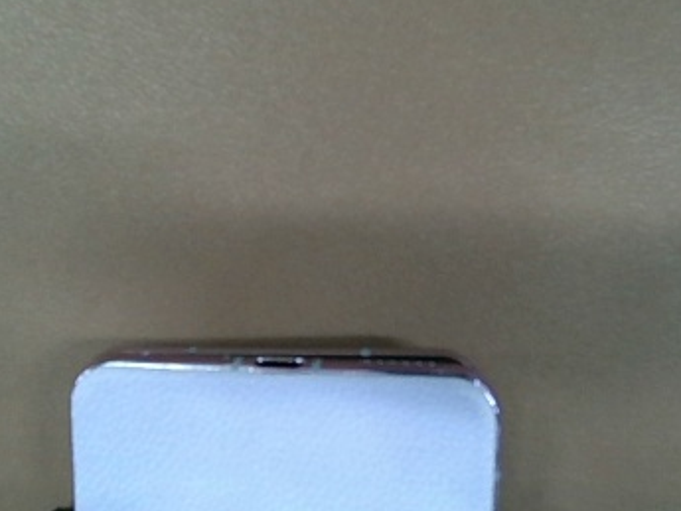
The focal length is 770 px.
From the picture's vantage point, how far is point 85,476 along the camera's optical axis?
0.135 meters

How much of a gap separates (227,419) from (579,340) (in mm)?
71

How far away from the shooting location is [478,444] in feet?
0.423

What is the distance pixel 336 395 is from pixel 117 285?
0.161 feet

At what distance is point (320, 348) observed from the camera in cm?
15.0

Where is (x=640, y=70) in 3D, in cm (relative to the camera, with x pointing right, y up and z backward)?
(5.8, 3.6, -14.6)

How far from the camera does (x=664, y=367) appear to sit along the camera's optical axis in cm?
15.4

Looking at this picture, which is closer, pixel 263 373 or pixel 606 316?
pixel 263 373

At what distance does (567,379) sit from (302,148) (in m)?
0.070

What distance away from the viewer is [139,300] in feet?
0.485

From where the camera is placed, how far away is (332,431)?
13.1 centimetres

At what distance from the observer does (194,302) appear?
14.8 cm

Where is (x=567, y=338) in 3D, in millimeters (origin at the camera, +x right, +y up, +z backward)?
(45, -17, -152)

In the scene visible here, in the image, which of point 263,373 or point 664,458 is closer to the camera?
point 263,373

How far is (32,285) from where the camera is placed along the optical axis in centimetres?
14.6

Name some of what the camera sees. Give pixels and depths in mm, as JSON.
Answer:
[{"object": "phone", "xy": [285, 468], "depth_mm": 132}]

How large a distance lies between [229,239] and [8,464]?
0.206ft
